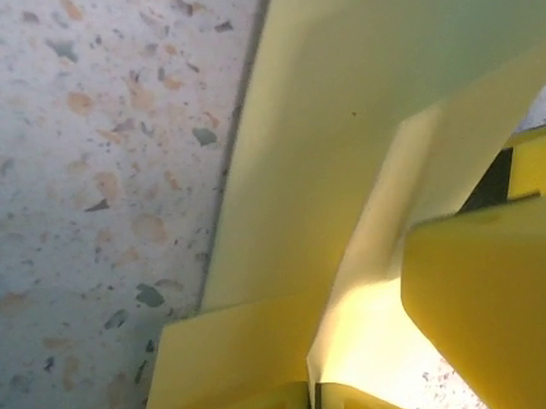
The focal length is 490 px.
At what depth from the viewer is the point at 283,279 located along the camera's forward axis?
0.09 m

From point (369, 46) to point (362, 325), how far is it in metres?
0.06

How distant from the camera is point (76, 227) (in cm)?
6.9

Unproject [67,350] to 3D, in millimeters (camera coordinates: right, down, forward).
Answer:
(-28, 20, 69)

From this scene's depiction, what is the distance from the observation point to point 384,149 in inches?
4.15

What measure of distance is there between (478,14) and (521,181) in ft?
0.14

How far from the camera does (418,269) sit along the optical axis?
0.257 feet

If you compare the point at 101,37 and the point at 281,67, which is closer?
the point at 101,37

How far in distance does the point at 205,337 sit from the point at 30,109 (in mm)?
44

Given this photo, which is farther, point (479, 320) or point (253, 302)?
point (253, 302)

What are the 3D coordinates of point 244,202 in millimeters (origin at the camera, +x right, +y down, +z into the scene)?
(-5, 0, 87)

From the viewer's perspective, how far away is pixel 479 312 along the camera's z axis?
6.6cm

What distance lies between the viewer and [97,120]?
6.9 cm

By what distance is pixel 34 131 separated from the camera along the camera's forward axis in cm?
6.4

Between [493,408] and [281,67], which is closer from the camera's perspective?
[493,408]

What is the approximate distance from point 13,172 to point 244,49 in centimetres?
4.1

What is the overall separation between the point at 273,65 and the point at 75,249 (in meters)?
0.04

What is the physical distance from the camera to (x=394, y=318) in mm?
116

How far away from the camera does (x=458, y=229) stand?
0.231ft

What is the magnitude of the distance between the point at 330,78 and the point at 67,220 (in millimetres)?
55

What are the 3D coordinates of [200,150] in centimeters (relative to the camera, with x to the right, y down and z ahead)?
(-1.1, -0.8, 8.0)
